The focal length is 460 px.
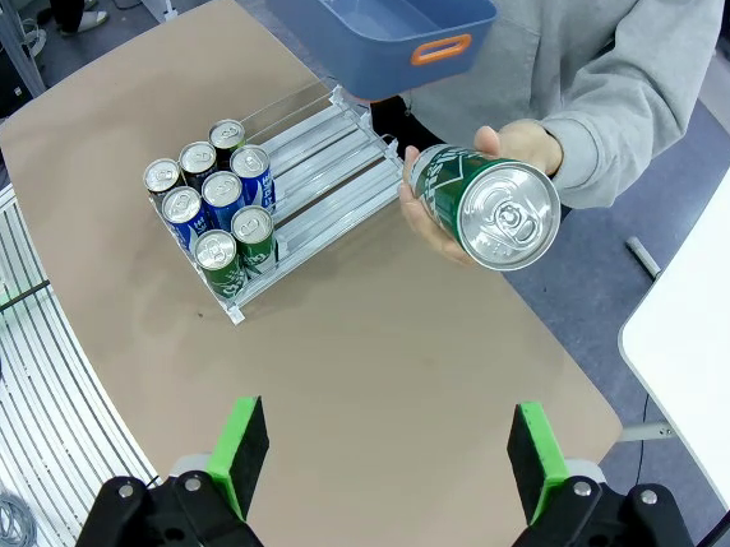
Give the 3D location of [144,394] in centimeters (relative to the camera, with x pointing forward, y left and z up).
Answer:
(58.9, 31.5, -17.1)

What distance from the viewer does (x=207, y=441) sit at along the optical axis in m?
0.579

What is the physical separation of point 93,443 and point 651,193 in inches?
94.93

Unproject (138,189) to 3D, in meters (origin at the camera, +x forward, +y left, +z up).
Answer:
(0.694, 0.377, 0.141)

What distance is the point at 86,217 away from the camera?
0.667 m

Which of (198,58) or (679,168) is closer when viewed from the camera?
(198,58)

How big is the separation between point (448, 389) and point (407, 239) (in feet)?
0.786

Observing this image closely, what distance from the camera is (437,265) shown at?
2.314 ft

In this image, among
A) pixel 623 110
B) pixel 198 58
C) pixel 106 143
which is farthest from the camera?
pixel 198 58

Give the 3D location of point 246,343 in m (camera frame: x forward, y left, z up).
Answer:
(0.632, 0.168, -0.099)

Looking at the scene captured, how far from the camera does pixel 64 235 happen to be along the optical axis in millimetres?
652

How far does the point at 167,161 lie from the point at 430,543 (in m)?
0.642

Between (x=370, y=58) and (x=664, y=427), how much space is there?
0.948 metres

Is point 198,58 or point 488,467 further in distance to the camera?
point 198,58

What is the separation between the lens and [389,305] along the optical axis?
2.214ft

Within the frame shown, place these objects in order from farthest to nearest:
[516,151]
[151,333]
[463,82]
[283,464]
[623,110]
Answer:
[463,82] → [151,333] → [283,464] → [623,110] → [516,151]

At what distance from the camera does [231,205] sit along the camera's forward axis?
55.7cm

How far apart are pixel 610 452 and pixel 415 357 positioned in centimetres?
135.3

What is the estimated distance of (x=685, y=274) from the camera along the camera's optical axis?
775 millimetres

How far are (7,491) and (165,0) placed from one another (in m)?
1.912

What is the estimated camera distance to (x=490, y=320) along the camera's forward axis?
0.685m

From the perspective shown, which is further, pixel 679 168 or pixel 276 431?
pixel 679 168

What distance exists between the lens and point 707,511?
56.86 inches
